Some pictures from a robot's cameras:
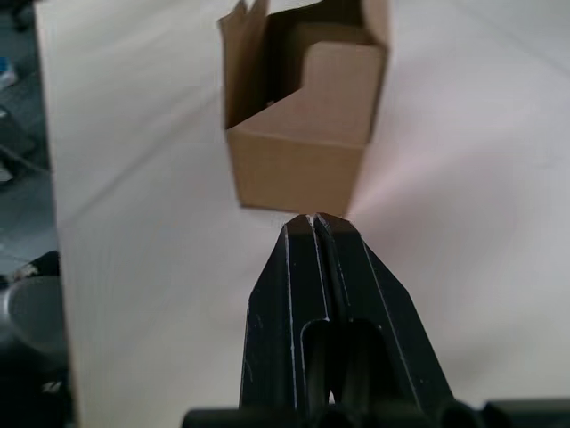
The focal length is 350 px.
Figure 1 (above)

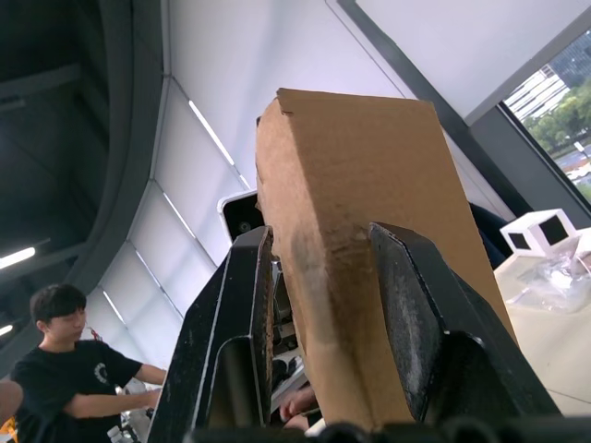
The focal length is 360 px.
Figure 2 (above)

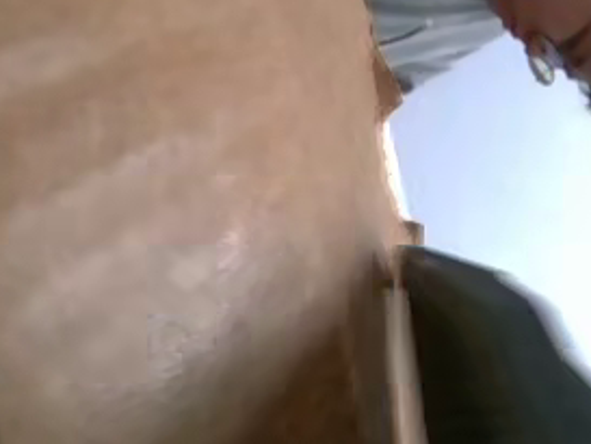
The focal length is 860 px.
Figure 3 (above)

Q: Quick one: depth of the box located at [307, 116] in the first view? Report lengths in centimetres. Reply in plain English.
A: The picture puts the box located at [307, 116] in the first view at a depth of 15.2 cm.
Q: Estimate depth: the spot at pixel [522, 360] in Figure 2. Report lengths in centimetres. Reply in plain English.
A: The spot at pixel [522, 360] in Figure 2 appears at a camera distance of 5.9 cm.
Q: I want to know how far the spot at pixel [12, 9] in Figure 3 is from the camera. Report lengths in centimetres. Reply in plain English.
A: Relative to the camera, the spot at pixel [12, 9] in Figure 3 sits at a depth of 5.9 cm.
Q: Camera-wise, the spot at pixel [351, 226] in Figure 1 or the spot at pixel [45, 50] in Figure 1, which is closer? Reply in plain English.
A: Between the spot at pixel [351, 226] in Figure 1 and the spot at pixel [45, 50] in Figure 1, the one that comes first in depth is the spot at pixel [351, 226] in Figure 1.
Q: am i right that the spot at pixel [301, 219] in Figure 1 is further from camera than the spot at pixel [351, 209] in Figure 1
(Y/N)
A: N.
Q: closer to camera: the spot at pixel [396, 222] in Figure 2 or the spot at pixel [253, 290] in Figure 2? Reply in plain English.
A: From the camera's viewpoint, the closer of the spot at pixel [396, 222] in Figure 2 and the spot at pixel [253, 290] in Figure 2 is the spot at pixel [253, 290] in Figure 2.
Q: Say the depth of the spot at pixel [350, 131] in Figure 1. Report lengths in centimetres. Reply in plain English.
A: The distance from the camera to the spot at pixel [350, 131] in Figure 1 comes out to 15.0 cm.
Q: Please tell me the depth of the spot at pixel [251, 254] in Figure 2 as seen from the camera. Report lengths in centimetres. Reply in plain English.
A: The depth of the spot at pixel [251, 254] in Figure 2 is 7.6 cm.
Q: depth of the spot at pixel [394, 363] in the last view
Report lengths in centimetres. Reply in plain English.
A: Relative to the camera, the spot at pixel [394, 363] in the last view sits at a depth of 9.4 cm.
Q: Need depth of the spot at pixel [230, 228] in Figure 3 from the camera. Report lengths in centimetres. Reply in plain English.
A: The distance from the camera to the spot at pixel [230, 228] in Figure 3 comes out to 7.3 cm.
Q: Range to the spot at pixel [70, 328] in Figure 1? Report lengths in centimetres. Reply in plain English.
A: The spot at pixel [70, 328] in Figure 1 appears at a camera distance of 17.2 cm.
